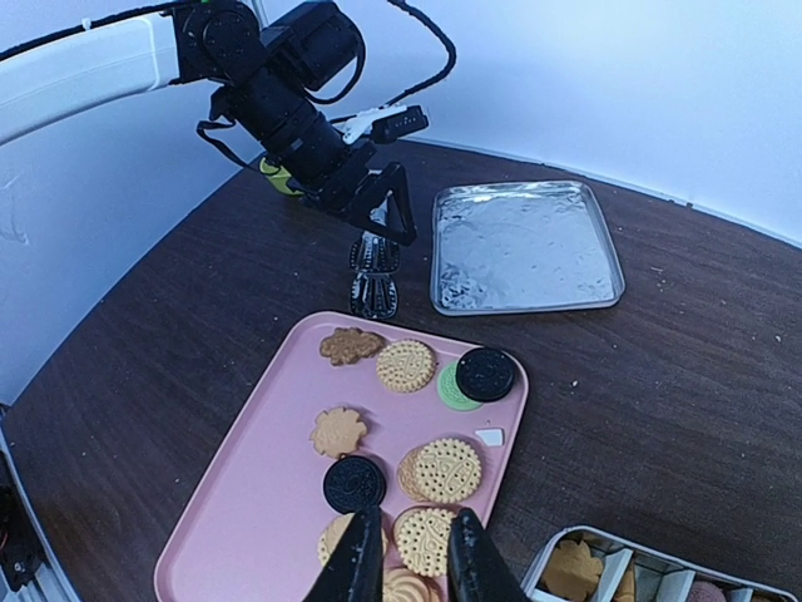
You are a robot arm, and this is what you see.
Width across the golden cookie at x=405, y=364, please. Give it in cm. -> 4.8 cm.
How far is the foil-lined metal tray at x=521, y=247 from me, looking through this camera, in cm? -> 42.7 cm.
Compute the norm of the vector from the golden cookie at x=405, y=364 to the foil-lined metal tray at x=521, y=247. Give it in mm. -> 179 mm.
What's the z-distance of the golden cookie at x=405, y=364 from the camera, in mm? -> 347 mm.
